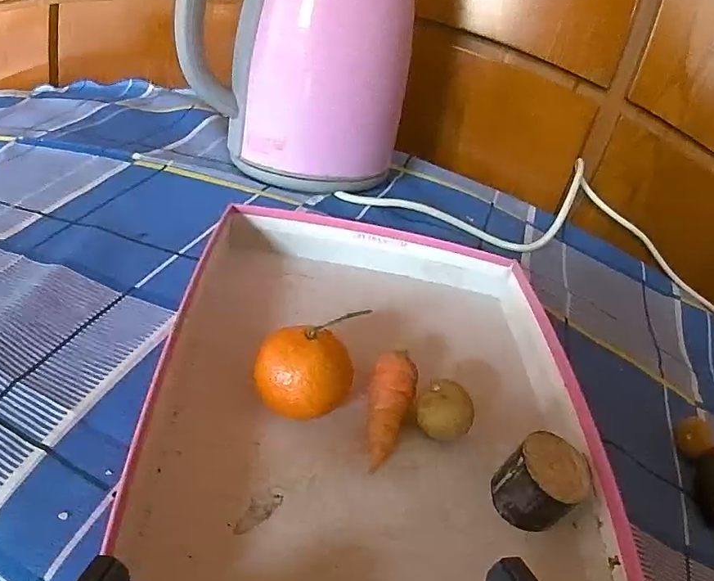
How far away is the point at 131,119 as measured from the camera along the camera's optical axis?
0.51m

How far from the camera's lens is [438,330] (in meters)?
0.28

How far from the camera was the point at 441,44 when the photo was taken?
495 mm

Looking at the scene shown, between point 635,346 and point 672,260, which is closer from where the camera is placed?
point 635,346

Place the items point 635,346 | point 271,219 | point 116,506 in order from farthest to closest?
point 635,346
point 271,219
point 116,506

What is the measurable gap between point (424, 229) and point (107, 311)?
241mm

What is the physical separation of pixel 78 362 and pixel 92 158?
0.929 feet

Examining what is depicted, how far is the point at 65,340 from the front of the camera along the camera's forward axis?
217mm

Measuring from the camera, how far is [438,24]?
48.5 centimetres

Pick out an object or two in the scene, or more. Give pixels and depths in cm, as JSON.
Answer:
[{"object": "cut dark chunk", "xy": [540, 480], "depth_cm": 17.3}, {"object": "pink kettle", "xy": [318, 46], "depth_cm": 34.5}, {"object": "pink-rimmed tray", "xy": [157, 423], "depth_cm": 16.8}, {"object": "carrot", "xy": [389, 403], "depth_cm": 20.6}, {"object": "small yellow-green fruit", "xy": [445, 412], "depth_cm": 20.3}]

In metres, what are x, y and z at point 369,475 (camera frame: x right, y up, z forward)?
(0.005, -0.072, 0.188)

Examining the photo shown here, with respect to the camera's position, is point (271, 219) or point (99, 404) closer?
point (99, 404)

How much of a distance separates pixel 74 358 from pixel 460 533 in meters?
0.19

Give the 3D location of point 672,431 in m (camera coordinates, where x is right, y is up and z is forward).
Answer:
(0.218, -0.080, 0.284)

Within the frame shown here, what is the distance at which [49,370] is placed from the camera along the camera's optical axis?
198 mm

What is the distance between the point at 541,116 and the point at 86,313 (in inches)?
18.46

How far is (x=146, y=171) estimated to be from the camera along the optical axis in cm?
39.5

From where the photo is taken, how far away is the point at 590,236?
0.49 m
